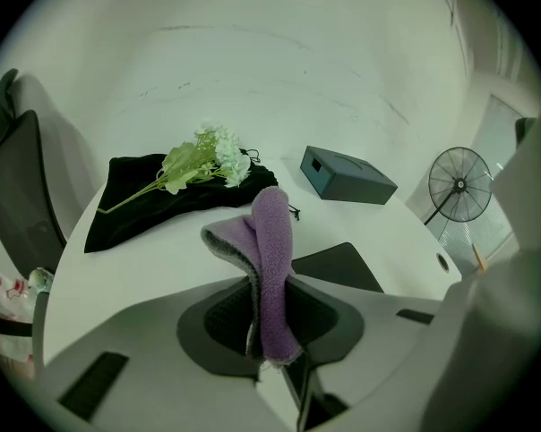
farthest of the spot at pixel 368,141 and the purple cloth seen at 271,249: The spot at pixel 368,141
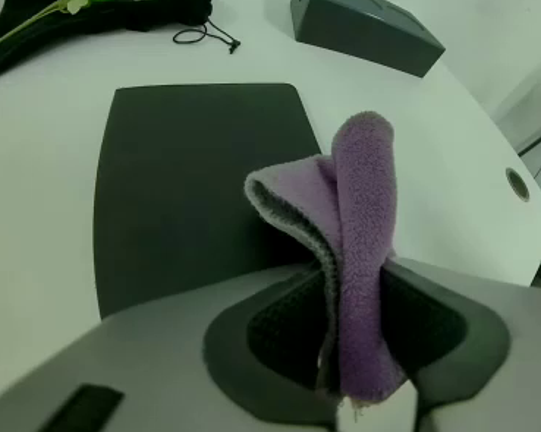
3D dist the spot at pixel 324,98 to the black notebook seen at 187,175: 6.1 inches
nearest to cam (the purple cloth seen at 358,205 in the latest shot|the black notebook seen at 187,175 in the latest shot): The purple cloth
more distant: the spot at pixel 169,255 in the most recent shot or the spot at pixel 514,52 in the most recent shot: The spot at pixel 514,52 in the most recent shot
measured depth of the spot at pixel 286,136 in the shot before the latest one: 13.8 inches
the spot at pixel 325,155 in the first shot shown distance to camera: 11.8 inches
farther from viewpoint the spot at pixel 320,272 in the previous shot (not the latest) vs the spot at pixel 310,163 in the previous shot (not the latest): The spot at pixel 310,163 in the previous shot (not the latest)
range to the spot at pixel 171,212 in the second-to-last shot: 6.3 inches
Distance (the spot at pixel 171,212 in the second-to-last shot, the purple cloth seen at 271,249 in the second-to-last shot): 6.0 inches
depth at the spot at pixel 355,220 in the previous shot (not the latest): 10.1 inches
